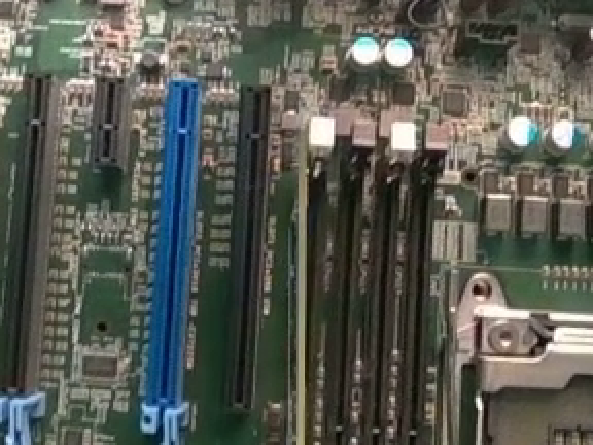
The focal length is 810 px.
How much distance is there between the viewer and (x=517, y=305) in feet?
0.77

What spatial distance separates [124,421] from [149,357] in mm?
21

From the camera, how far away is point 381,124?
0.754 ft

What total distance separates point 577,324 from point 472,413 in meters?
0.04

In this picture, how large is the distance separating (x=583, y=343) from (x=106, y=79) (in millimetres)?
153

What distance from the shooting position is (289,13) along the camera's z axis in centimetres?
24.0

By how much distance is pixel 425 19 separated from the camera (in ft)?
0.77

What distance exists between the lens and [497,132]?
0.24m

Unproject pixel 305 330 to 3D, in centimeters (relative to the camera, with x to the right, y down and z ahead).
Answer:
(0.2, 3.0, 22.9)

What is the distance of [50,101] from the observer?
22.5 cm

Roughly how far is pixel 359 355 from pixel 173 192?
0.07 metres

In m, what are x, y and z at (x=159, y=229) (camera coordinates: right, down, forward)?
(-0.038, 0.002, 0.225)

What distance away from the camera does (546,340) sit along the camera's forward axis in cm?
23.2

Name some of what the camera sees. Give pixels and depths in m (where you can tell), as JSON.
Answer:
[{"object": "green motherboard", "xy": [101, 336], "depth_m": 0.229}, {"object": "ram", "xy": [303, 336]}]

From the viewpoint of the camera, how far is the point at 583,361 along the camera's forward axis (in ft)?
0.75
